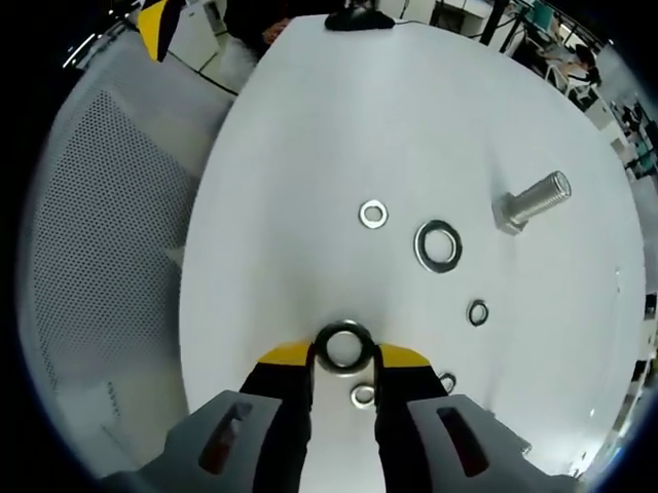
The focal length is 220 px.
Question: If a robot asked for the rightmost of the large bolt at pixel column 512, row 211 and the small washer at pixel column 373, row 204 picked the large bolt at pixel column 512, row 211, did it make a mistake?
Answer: no

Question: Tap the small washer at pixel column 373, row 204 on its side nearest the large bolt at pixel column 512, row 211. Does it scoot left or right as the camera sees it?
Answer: left

